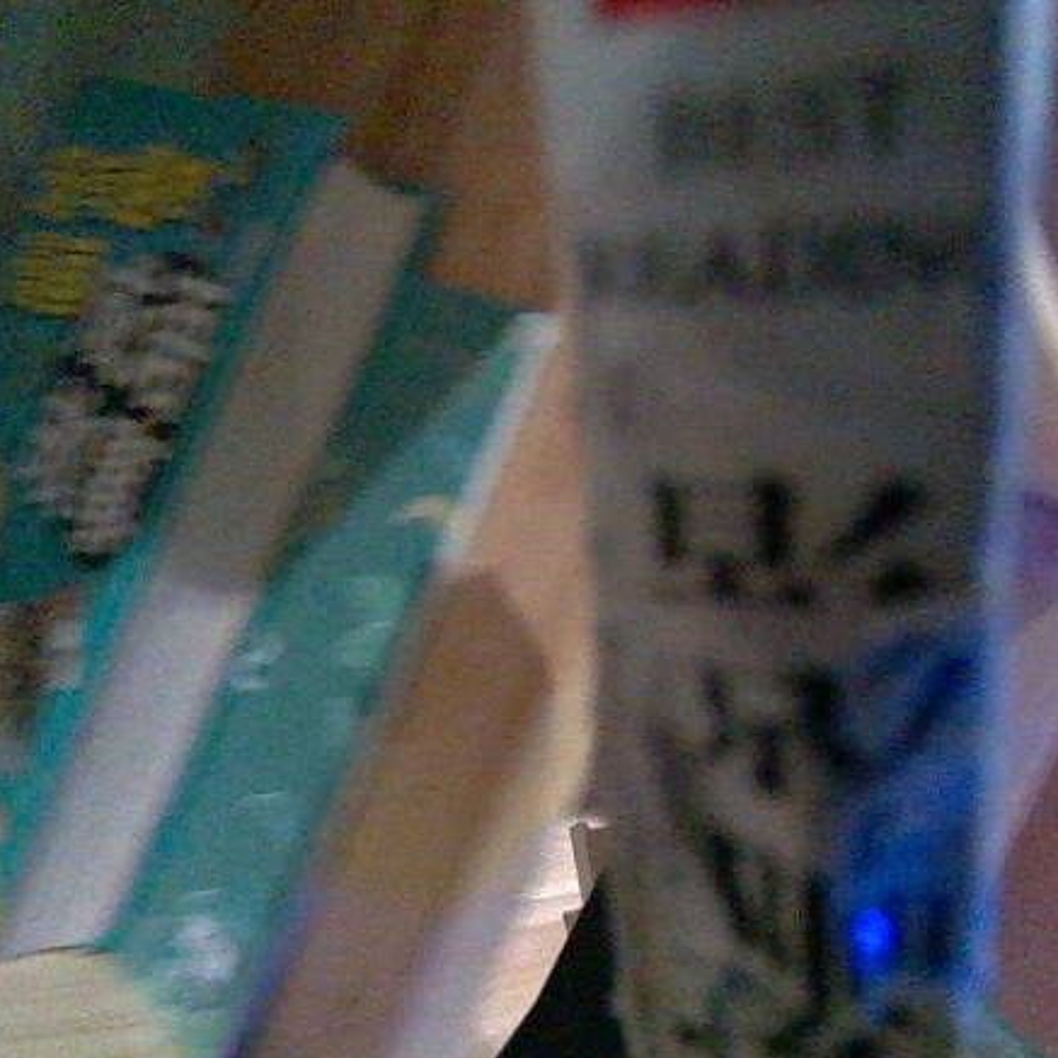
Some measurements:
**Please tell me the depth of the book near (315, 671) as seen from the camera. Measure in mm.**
Depth: 264 millimeters.

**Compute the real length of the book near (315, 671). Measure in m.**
Roughly 0.220 meters.

